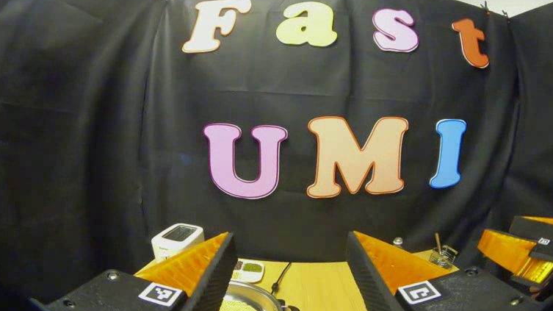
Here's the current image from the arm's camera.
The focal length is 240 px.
Work out how far the point at (105, 29) is from the camera's viewpoint.
=> It's about 55.5 centimetres away.
What distance is there between the point at (147, 62) and the small tray @ (248, 268)?
=> That's roughly 102.7 centimetres.
Tell me the distance from the camera to the small tray @ (248, 268).
=> The camera is 75.2 centimetres from the small tray @ (248, 268).
Is it more than 40 centimetres from the camera to the white toaster @ (176, 240)?
=> Yes.
How far does the camera sit from the point at (247, 109)?
=> Depth: 79.6 centimetres.
What's the camera depth reading for the point at (147, 62)?
=> It's about 84.4 centimetres away.
So how far away from us is the point at (250, 220) in this picture?
=> It's 83.2 centimetres away.
